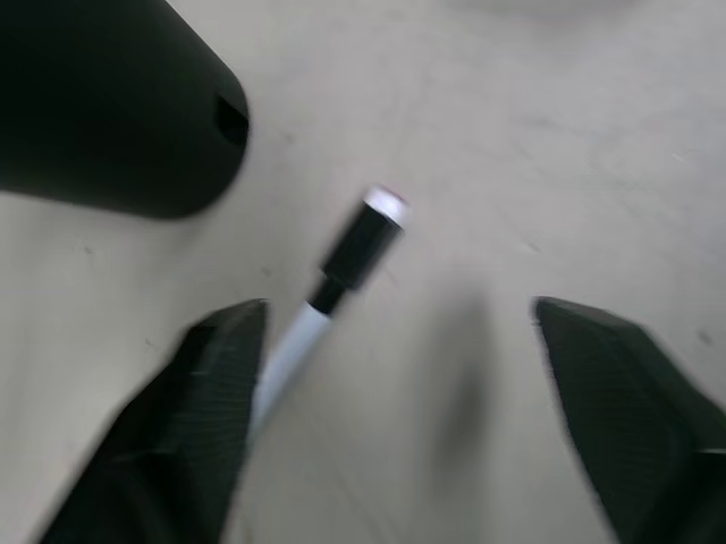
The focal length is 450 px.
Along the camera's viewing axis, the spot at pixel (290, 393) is 5.5 inches out.
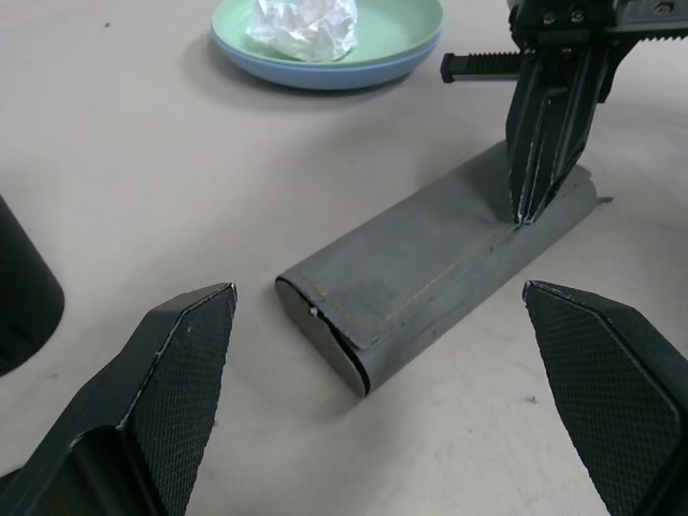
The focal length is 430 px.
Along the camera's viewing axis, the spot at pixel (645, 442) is 2.5 inches out.
